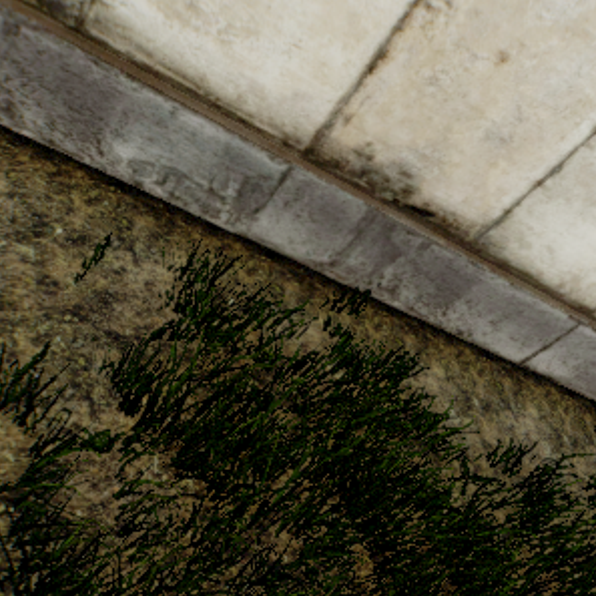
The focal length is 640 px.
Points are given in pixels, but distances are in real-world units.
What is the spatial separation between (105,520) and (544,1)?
9.98 feet

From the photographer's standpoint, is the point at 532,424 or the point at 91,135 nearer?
the point at 91,135

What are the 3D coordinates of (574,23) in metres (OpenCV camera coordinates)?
(1.32, -1.28, 3.02)

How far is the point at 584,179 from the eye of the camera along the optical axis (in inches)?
144

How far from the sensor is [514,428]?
4.70 m

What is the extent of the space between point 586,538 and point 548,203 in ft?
7.27

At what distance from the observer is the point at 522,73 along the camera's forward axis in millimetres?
3216

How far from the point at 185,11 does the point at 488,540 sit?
322 centimetres

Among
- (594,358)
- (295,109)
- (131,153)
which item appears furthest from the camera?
(594,358)

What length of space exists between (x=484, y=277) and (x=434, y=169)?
37.1 inches

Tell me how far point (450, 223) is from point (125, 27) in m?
2.05

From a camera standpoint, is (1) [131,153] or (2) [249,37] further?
(1) [131,153]

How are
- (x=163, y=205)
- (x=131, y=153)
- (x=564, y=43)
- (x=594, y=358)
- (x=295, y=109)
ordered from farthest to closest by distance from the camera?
(x=594, y=358)
(x=163, y=205)
(x=131, y=153)
(x=295, y=109)
(x=564, y=43)

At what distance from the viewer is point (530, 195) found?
148 inches

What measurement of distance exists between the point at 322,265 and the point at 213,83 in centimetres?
134

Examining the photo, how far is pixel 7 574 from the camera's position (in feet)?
8.21

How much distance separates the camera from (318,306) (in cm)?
434

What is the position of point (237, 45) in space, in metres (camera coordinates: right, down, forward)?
(-0.26, -1.19, 3.24)

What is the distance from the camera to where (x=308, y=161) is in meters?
3.69

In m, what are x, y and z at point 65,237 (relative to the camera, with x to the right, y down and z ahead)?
(-1.20, -0.30, 3.60)

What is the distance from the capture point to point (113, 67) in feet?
10.9

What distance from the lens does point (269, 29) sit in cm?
317

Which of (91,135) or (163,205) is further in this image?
(163,205)
